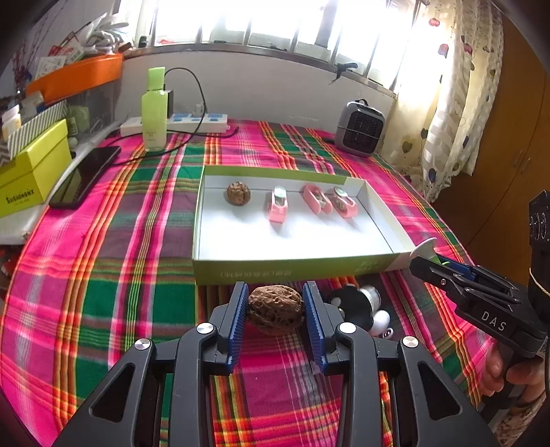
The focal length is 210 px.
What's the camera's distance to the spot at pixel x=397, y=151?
The estimated depth of the spot at pixel x=397, y=151 from the camera is 26.3 in.

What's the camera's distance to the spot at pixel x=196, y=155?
The estimated depth of the spot at pixel x=196, y=155 from the camera is 12.8 in.

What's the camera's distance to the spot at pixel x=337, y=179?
The estimated depth of the spot at pixel x=337, y=179 from the camera is 11.7 in.

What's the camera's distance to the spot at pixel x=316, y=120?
The estimated depth of the spot at pixel x=316, y=120 from the camera is 25.0 in.

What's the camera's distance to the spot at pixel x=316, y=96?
The estimated depth of the spot at pixel x=316, y=96 from the camera is 22.6 in.

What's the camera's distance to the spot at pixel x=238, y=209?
The estimated depth of the spot at pixel x=238, y=209 from the camera is 9.8 in.

